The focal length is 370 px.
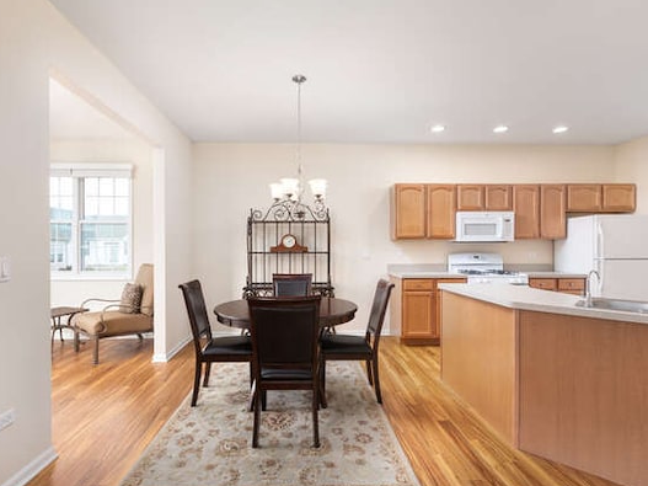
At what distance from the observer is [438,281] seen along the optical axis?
15.3ft

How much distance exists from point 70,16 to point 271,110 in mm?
1851

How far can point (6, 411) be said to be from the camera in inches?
70.5

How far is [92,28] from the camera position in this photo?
95.1 inches

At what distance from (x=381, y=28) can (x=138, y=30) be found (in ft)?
5.22

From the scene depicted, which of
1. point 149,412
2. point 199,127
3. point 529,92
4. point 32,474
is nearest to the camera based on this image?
point 32,474

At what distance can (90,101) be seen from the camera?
2688 mm

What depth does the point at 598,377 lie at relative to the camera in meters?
2.06

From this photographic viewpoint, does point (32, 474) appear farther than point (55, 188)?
No

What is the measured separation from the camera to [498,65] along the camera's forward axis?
9.71 ft

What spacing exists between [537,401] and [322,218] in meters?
3.40

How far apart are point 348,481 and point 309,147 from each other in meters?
4.11

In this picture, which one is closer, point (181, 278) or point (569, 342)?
point (569, 342)

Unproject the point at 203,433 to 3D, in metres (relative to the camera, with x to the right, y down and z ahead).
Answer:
(-0.81, 1.28, 2.43)

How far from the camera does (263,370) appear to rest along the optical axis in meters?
2.33

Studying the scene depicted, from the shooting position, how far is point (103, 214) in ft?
16.5

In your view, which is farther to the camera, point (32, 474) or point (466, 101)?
point (466, 101)

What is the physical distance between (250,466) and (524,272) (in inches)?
175

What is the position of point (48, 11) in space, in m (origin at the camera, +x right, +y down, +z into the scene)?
(-1.61, -1.35, 2.15)

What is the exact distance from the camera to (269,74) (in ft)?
9.96

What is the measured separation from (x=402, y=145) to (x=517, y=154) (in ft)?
5.30

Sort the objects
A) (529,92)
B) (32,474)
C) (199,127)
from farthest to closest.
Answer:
(199,127), (529,92), (32,474)

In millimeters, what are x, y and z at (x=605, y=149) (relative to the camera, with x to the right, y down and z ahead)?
(3955, -1312, 5320)
